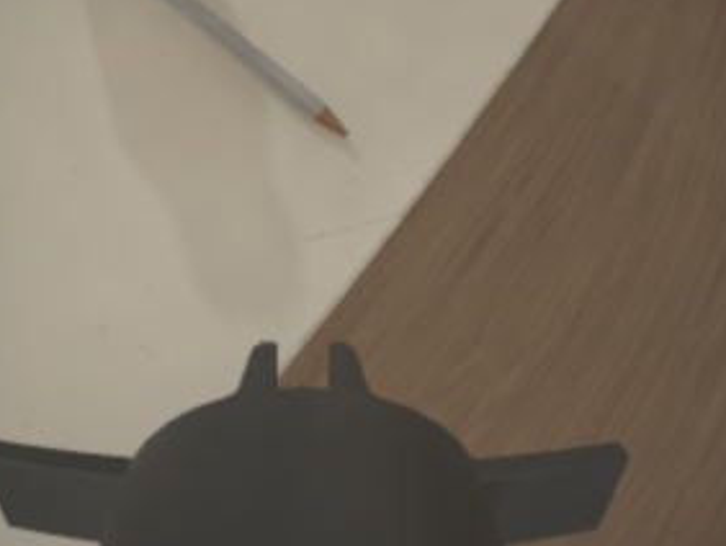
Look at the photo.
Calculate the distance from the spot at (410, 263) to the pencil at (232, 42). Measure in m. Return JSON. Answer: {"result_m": 0.728}
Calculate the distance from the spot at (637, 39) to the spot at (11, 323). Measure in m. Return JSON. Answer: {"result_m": 1.252}
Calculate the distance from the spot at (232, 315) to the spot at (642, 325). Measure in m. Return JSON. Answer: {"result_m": 0.958}
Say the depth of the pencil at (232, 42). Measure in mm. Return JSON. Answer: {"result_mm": 171}
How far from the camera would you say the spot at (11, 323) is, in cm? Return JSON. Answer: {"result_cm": 15.4}
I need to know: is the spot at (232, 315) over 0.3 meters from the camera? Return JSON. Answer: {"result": false}
